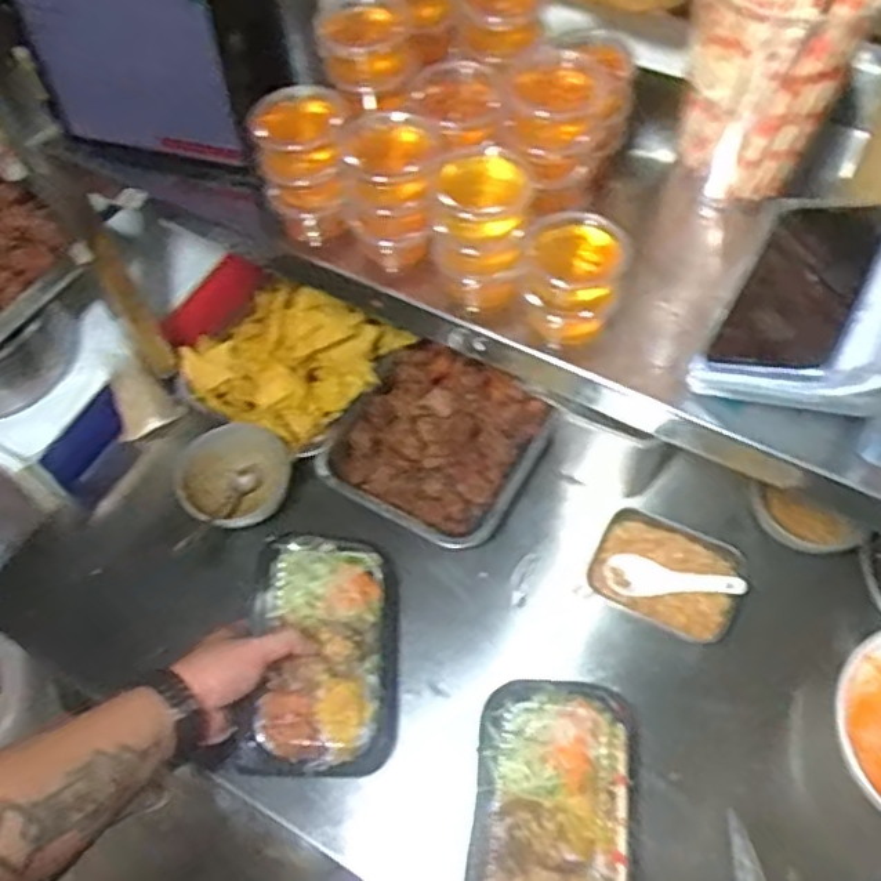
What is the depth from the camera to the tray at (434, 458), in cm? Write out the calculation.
Edges: (347, 409), (512, 506)
True size across the line of sight ≈ 20.7 cm
Size in the image = √((512 - 347)² + (506 - 409)²) = 191 px
Focal length ≈ 830 px
Depth = focal length × true size / size in the image = 830 × 20.7 / 191 = 90.0 cm
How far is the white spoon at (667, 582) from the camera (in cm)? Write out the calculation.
Edges: (602, 565), (743, 595)
True size across the line of sight ≈ 13.7 cm
Size in the image = √((743 - 602)² + (595 - 565)²) = 144 px
Depth = focal length × true size / size in the image = 830 × 13.7 / 144 = 79.0 cm
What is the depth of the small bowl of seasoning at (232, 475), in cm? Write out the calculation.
Edges: (173, 474), (292, 474)
True size across the line of sight ≈ 12.4 cm
Size in the image = 292 - 173 = 119 px
Depth = focal length × true size / size in the image = 830 × 12.4 / 119 = 86.5 cm
